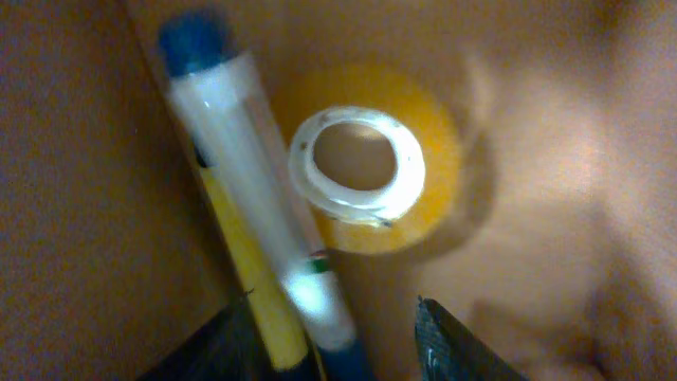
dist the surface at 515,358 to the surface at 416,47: 126 mm
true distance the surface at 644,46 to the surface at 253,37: 109 mm
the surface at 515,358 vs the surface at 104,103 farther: the surface at 515,358
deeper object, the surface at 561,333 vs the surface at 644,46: the surface at 561,333
